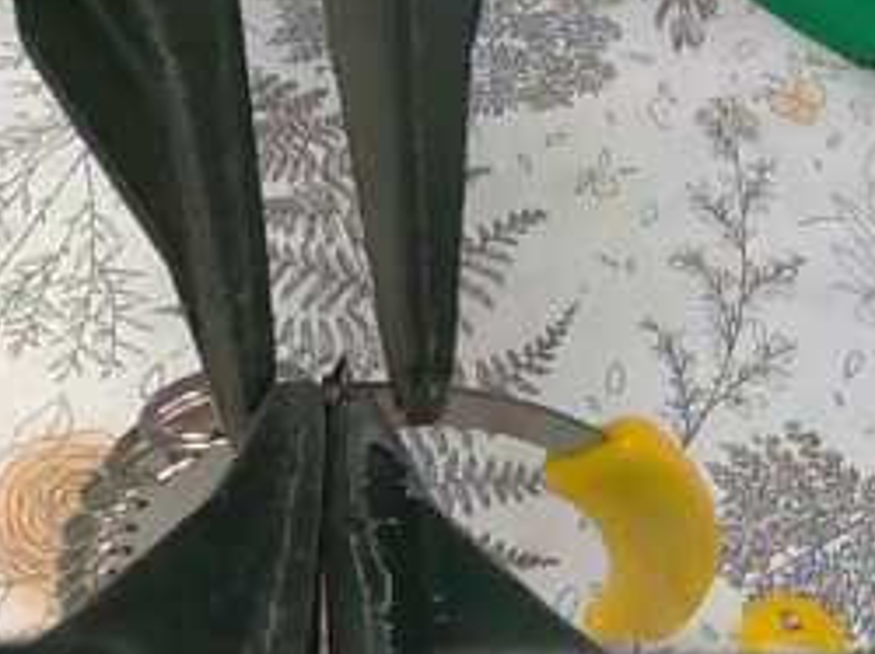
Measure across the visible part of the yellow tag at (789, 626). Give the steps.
True size ≈ 2.0 cm
Endpoints: (743, 626), (838, 626)
Apparent size = 838 − 743 = 95 px
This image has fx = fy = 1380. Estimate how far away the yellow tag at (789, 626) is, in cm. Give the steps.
Distance = focal length × true size ÷ apparent size = 1380 × 2.0 ÷ 95 = 29.1 cm
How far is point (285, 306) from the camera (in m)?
0.332
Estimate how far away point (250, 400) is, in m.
0.148
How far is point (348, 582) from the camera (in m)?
0.092
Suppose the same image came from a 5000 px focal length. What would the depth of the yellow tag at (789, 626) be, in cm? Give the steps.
Distance = focal length × true size ÷ apparent size = 5000 × 2.0 ÷ 95 = 105.3 cm
